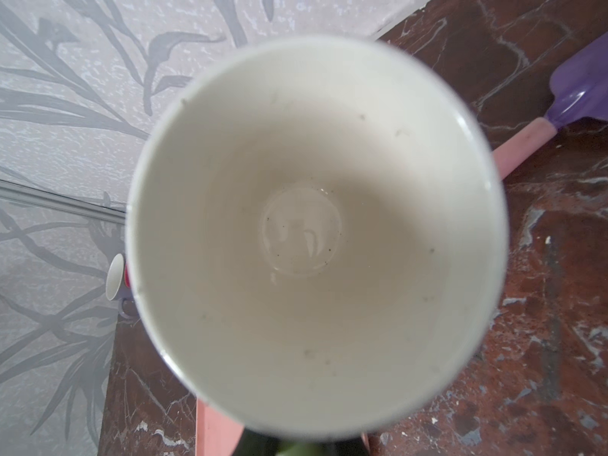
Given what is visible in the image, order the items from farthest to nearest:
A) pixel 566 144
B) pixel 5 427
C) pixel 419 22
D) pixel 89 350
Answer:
pixel 89 350 > pixel 5 427 > pixel 419 22 > pixel 566 144

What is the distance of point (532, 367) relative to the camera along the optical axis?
7.43 inches

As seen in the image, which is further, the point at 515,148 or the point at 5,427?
the point at 5,427

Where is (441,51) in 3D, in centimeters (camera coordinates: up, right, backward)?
(17.7, 14.7, -28.1)

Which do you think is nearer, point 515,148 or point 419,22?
point 515,148

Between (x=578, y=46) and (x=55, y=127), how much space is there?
73.9cm

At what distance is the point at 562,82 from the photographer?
196mm

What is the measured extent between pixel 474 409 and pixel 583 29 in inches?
11.63

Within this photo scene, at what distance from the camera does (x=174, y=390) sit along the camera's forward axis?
44.5 centimetres

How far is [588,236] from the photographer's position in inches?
7.35

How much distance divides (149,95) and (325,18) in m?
0.310

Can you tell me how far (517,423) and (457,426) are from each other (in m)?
0.040

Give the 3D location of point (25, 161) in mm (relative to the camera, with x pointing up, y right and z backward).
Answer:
(138, -615, -549)

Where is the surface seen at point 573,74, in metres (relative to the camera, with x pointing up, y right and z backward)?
(0.104, 0.196, -0.193)

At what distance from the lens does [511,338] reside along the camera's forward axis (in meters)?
0.198

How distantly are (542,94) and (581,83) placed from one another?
1.32 inches

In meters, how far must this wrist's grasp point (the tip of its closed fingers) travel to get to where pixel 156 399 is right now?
0.535

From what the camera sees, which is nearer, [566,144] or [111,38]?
[566,144]

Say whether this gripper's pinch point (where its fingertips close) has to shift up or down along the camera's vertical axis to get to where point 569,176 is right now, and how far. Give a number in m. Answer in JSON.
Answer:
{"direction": "up", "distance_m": 0.087}

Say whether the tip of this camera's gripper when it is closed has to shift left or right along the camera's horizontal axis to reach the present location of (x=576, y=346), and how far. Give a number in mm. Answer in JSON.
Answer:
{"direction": "right", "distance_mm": 188}

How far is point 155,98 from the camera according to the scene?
0.439m

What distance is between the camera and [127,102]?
0.441 m

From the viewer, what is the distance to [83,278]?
698mm

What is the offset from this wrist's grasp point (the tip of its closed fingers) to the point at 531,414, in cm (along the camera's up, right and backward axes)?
(-7.1, 16.4, -9.0)

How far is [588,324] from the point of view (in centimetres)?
17.7

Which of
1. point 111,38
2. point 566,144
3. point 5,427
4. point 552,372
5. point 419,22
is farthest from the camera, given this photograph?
point 5,427

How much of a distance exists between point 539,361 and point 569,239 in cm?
8.5
